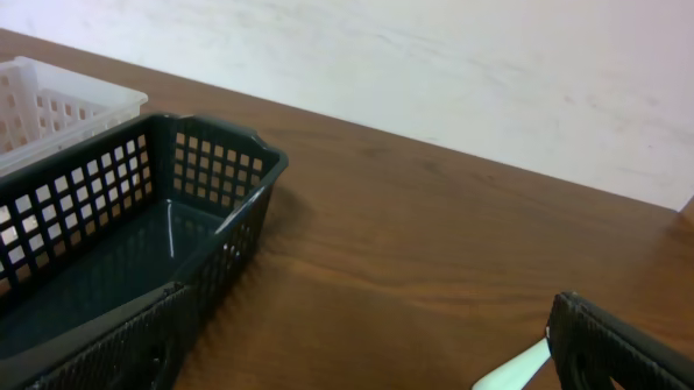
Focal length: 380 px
Q1. Tell me the gap between the fingertips and the white basket at [61, 105].
A1. around 14.6 inches

Q2. What side-to-side motion aligns the claw with the black basket at [133, 213]?
A2. 8.0 inches to the left

